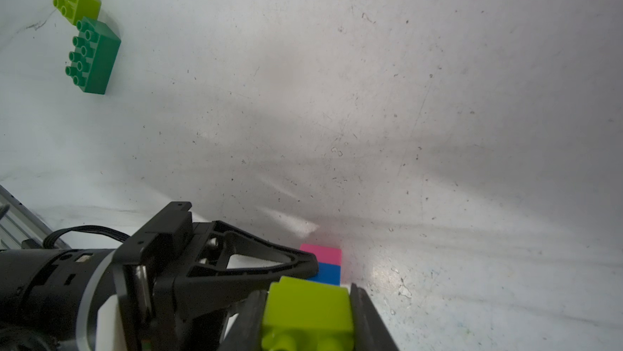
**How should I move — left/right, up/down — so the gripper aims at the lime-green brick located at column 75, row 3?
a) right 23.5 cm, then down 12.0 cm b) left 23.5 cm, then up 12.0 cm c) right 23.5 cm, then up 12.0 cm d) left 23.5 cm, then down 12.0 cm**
b

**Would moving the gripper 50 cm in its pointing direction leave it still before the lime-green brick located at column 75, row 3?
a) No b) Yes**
a

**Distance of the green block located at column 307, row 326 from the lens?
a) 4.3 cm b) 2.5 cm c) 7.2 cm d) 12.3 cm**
c

